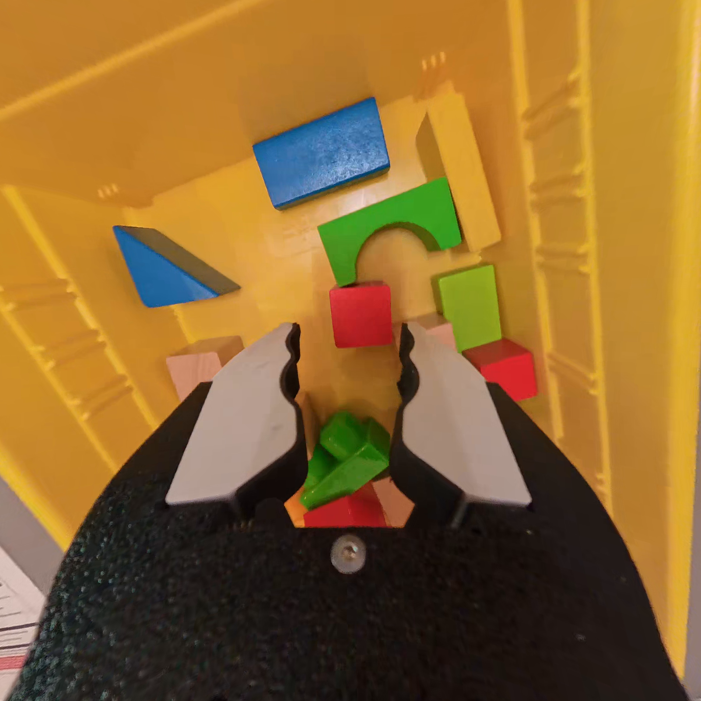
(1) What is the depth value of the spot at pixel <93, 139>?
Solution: 4.2 inches.
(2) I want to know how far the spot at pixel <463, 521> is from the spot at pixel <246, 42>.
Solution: 5.6 inches.
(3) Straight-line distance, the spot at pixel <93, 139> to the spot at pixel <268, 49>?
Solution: 2.8 inches.
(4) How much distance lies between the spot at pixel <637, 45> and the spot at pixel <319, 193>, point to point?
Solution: 4.5 inches.
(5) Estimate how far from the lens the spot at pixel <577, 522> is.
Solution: 2.2 inches.
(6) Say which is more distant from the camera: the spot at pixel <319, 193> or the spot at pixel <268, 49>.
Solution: The spot at pixel <319, 193>.
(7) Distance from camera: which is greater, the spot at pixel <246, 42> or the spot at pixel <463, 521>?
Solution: The spot at pixel <246, 42>.
